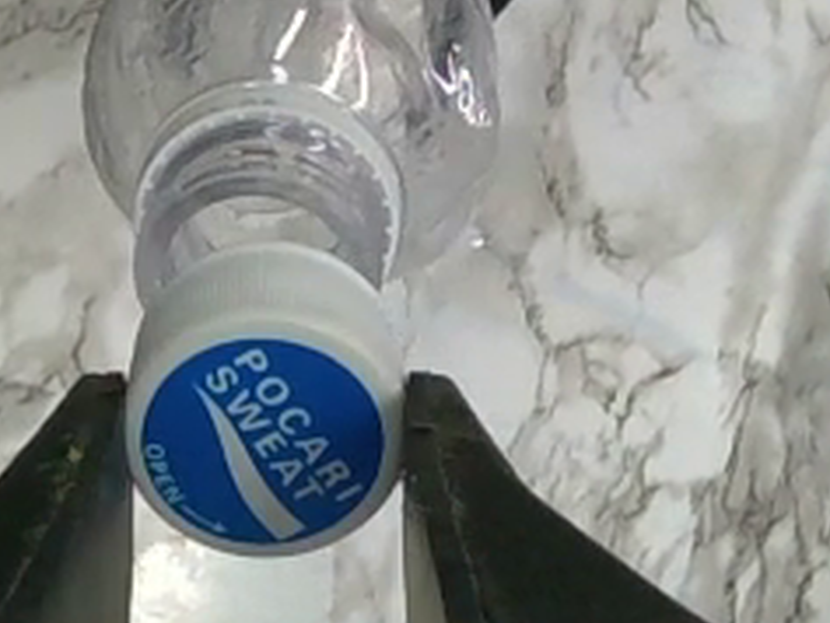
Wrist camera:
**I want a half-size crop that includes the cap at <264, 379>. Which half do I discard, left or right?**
Right

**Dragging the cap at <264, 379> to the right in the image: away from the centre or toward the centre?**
Toward the centre

